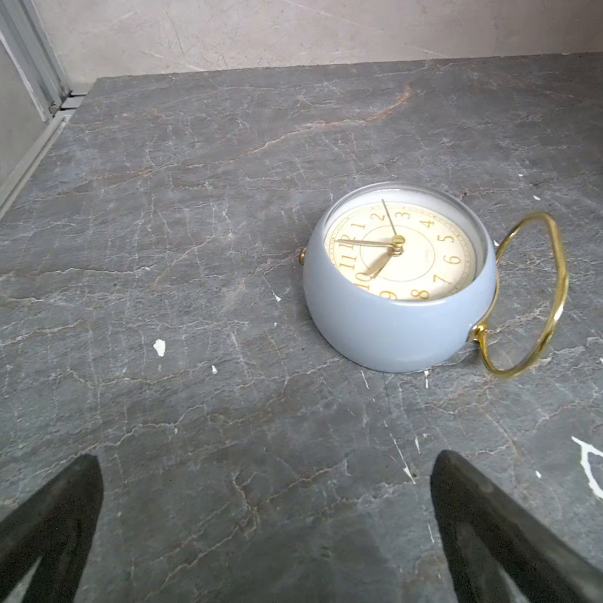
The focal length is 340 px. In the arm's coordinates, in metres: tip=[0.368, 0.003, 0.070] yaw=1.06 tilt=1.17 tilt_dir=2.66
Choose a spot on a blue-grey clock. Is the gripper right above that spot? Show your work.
Blue-grey clock: at (396, 281)
Spot straight below the gripper: (275, 517)
Gap right in the image: about 0.057 m
Gap up in the image: about 0.073 m
Image right, in the arm's axes = (cos(yaw), sin(yaw)) = (cos(1.06), sin(1.06)) = (0.489, 0.872)
Image up, in the arm's axes = (-sin(yaw), cos(yaw)) = (-0.872, 0.489)
Move = gap right * image right + gap up * image up = 0.057 * (0.489, 0.872) + 0.073 * (-0.872, 0.489) = (-0.036, 0.085) m
Goal = tip + move = (0.368, 0.003) + (-0.036, 0.085) = (0.332, 0.088) m
Distance to move = sqrt((-0.036)^2 + 0.085^2) = 0.092 m
Lined up (within 0.02 m)? 0.092 >= 0.02, so no
